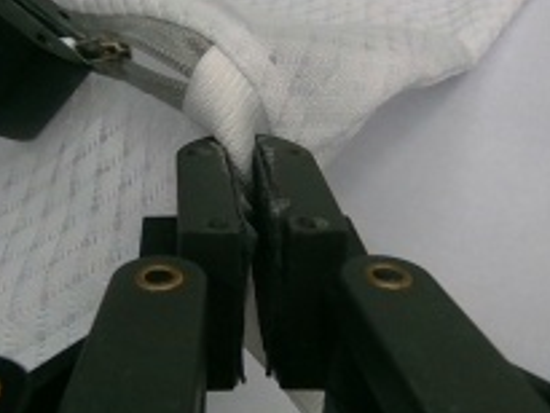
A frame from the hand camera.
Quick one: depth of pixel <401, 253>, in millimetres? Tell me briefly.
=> Relative to the camera, pixel <401, 253> sits at a depth of 155 millimetres.
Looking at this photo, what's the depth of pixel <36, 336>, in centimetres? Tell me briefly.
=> In camera coordinates, pixel <36, 336> has a depth of 12 centimetres.
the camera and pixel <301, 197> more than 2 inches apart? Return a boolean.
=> true
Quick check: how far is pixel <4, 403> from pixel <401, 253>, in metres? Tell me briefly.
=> The actual distance between pixel <4, 403> and pixel <401, 253> is close to 0.12 metres.
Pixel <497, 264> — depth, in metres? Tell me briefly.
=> Pixel <497, 264> lies at roughly 0.16 metres from the camera.
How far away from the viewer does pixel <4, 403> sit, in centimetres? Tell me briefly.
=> Relative to the camera, pixel <4, 403> sits at a depth of 5 centimetres.
